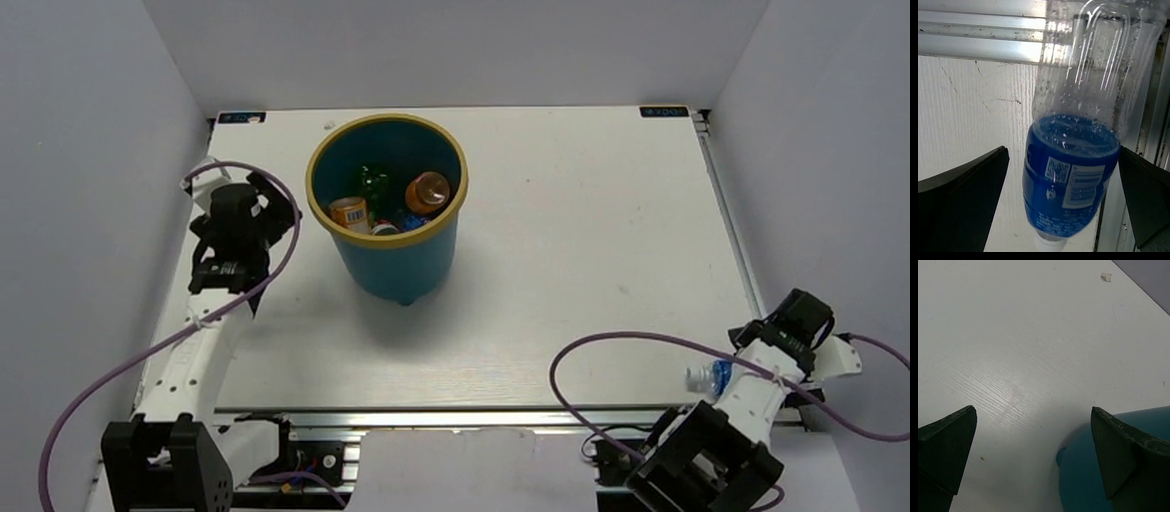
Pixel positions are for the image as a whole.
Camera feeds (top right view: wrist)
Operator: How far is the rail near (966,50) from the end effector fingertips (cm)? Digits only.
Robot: 12.1
